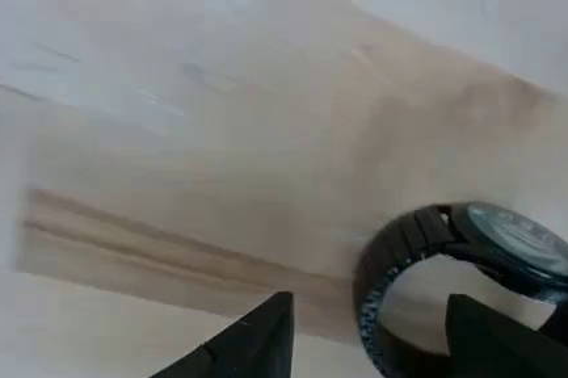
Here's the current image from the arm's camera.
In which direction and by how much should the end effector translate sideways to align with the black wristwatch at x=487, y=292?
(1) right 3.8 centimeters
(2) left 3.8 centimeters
1
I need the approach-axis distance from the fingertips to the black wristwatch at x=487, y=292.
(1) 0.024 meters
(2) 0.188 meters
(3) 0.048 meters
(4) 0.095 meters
1
